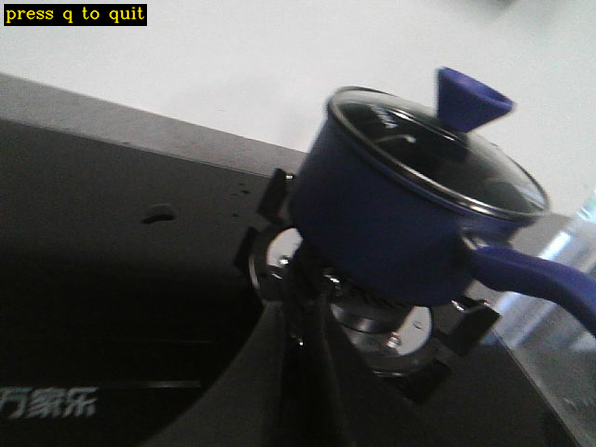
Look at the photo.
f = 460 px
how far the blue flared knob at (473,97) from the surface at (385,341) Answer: 17.9 centimeters.
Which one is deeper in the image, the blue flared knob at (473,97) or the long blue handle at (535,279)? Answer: The blue flared knob.
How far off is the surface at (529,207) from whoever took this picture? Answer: 27.9 centimeters.
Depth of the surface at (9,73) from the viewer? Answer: 46.6 centimeters.
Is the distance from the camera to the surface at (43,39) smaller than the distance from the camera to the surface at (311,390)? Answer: No.
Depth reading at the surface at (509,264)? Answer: 22.9 centimeters.
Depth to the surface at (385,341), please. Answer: 33.6 centimeters.
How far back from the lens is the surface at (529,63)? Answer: 62.4 centimeters.
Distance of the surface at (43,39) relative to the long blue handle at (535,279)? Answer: 47.7 centimeters.
